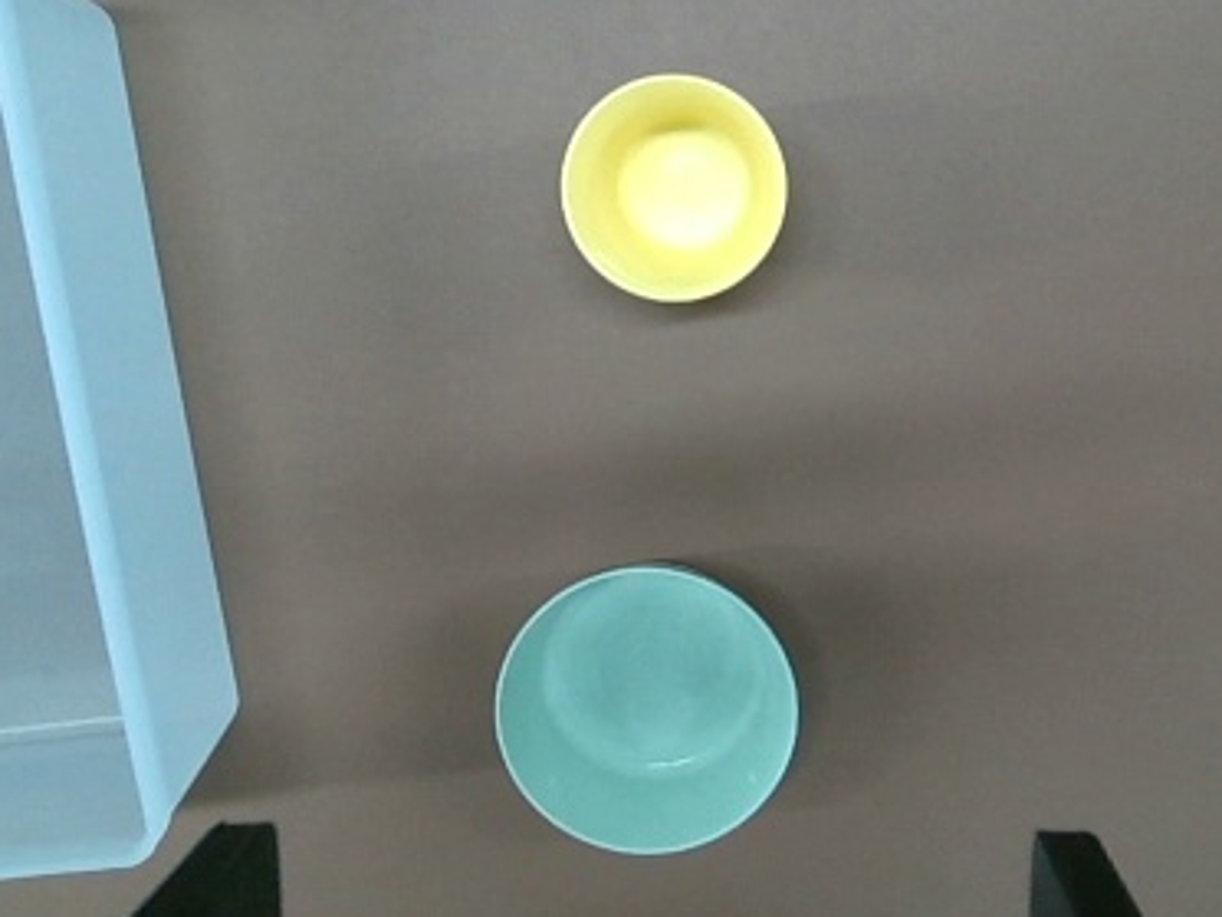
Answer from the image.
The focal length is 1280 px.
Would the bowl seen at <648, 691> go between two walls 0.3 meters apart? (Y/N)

Y

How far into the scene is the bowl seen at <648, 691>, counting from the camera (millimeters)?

~549 millimeters

